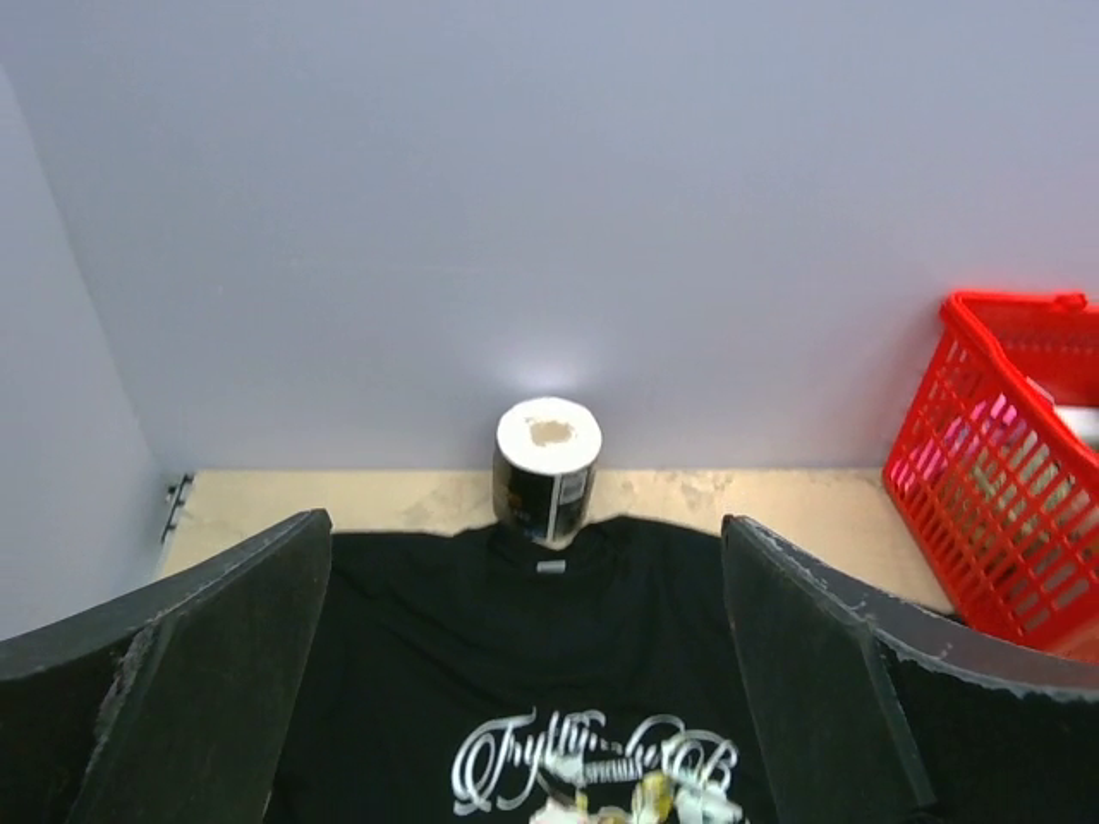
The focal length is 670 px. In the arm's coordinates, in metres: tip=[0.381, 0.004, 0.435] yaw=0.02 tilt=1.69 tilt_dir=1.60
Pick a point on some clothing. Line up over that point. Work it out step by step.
Clothing: pixel (498, 678)
Spot straight below the gripper: below the image
Offset right in the image ~ 0.006 m
Offset up in the image ~ 0.171 m
Image right, in the arm's axes = (cos(yaw), sin(yaw)) = (cos(0.02), sin(0.02)) = (1.000, 0.020)
Image up, in the arm's axes = (-sin(yaw), cos(yaw)) = (-0.020, 1.000)
Move = offset right * image right + offset up * image up = 0.006 * (1.000, 0.020) + 0.171 * (-0.020, 1.000) = (0.003, 0.171) m
Goal = tip + move = (0.381, 0.004) + (0.003, 0.171) = (0.384, 0.175) m
Distance to move = sqrt(0.003**2 + 0.171**2) = 0.171 m
Lined up before moving (within 0.02 m)? 0.171 >= 0.02, so no
